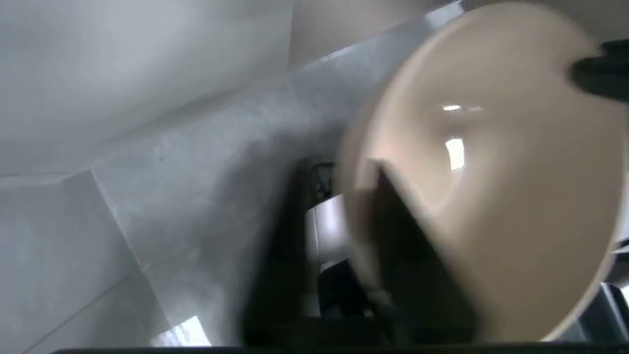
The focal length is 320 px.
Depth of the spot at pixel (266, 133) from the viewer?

70.5 cm.

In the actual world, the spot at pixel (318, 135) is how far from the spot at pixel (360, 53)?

20.5 cm.

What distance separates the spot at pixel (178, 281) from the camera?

71.4 cm.

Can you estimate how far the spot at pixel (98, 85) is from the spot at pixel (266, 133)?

44.7 cm.

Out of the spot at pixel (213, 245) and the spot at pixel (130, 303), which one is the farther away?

The spot at pixel (213, 245).

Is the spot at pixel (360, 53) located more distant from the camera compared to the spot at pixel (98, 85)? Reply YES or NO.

YES.

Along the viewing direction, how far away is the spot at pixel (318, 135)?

72.3 cm.

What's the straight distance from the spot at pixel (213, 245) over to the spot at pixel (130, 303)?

19.0 cm.

